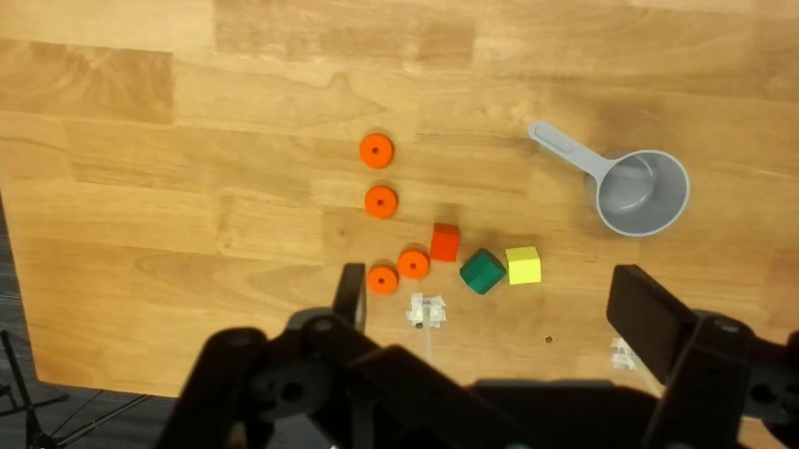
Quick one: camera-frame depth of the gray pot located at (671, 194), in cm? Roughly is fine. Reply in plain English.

The gray pot located at (671, 194) lies at roughly 46 cm from the camera.

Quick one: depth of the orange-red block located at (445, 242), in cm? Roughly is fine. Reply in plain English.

The orange-red block located at (445, 242) lies at roughly 50 cm from the camera.

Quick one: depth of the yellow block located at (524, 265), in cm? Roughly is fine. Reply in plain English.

The yellow block located at (524, 265) lies at roughly 50 cm from the camera.

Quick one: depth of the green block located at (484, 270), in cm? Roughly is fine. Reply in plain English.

The green block located at (484, 270) lies at roughly 50 cm from the camera.

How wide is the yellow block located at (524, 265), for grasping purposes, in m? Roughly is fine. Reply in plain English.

For the yellow block located at (524, 265), the width is 0.04 m.

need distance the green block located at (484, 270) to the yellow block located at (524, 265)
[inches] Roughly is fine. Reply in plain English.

The distance separating the green block located at (484, 270) and the yellow block located at (524, 265) is roughly 2 in.

